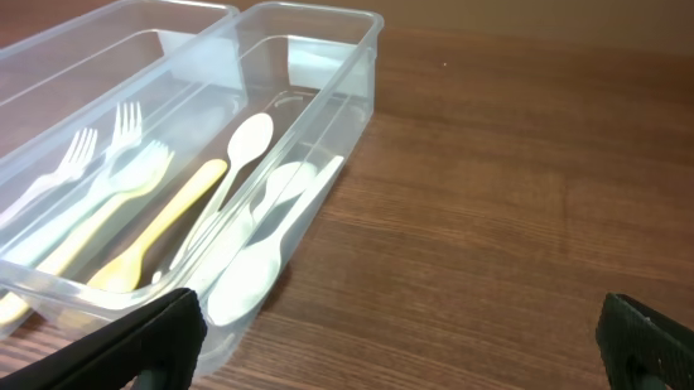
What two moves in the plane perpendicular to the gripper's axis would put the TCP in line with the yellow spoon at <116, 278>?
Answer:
186 mm left and 108 mm down
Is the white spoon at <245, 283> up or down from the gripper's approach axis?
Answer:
down
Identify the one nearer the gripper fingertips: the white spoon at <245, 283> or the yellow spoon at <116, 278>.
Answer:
white spoon
